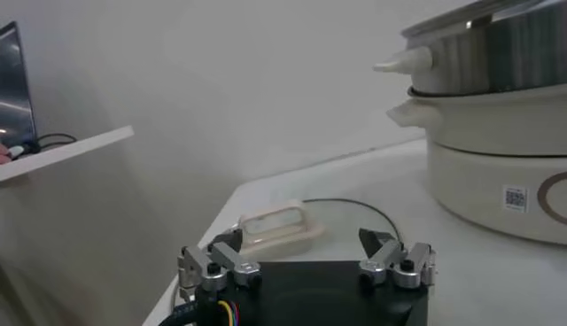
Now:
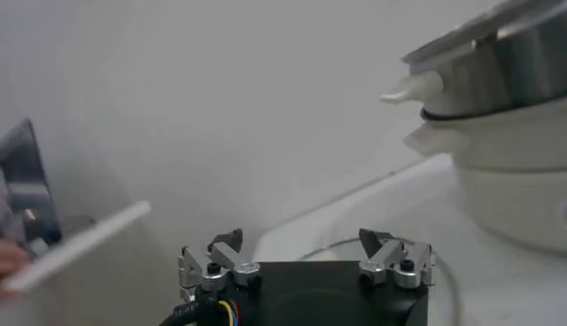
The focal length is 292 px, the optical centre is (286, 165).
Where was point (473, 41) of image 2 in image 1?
[469, 21]
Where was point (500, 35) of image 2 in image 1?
[494, 19]
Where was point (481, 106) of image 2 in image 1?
[462, 87]
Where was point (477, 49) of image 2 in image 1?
[472, 29]
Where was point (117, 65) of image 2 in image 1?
out of view
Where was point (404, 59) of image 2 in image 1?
[402, 33]
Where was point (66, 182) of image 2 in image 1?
[48, 100]
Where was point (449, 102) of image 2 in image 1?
[434, 79]
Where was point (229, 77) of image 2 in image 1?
[231, 23]
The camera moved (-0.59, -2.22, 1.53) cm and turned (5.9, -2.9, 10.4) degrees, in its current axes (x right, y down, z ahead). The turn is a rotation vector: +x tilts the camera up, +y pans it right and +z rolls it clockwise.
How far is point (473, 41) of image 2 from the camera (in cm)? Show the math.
Same point in image 1: (469, 21)
Lens distortion: small
Without the rotation = (469, 21) rotated by (-5.9, 2.9, -10.4) degrees = (454, 22)
Disparity in x = 454 - 473 = -19 px
Pixels from centre = 454 - 286 = 168 px
Depth = (focal length * move right - pixels from centre * move ahead) / disparity = (292 * (-0.59) - 168 * 1.53) / (-19) = (-172.28 - 257.04) / (-19) = -429.32 / (-19) = 22.6 cm
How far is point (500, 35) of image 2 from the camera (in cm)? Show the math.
Same point in image 1: (494, 19)
Lens distortion: small
Without the rotation = (494, 19) rotated by (-5.9, 2.9, -10.4) degrees = (478, 15)
Disparity in x = 478 - 500 = -22 px
Pixels from centre = 478 - 286 = 192 px
Depth = (focal length * move right - pixels from centre * move ahead) / disparity = (292 * (-0.59) - 192 * 1.53) / (-22) = (-172.28 - 293.76) / (-22) = -466.04 / (-22) = 21.2 cm
